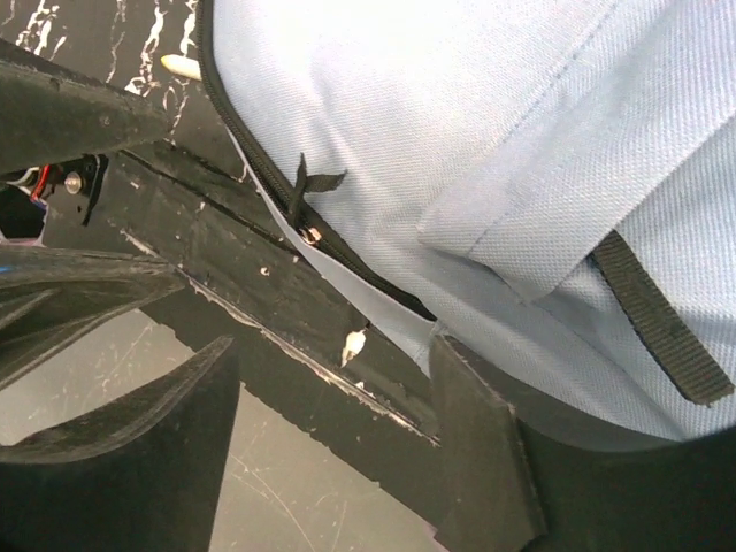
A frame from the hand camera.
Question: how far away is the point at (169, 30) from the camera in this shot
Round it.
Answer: About 0.39 metres

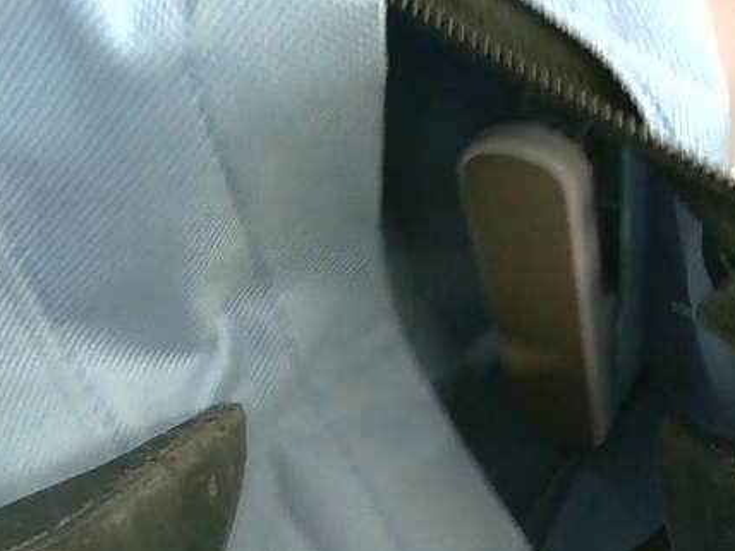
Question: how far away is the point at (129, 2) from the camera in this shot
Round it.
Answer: About 0.11 metres

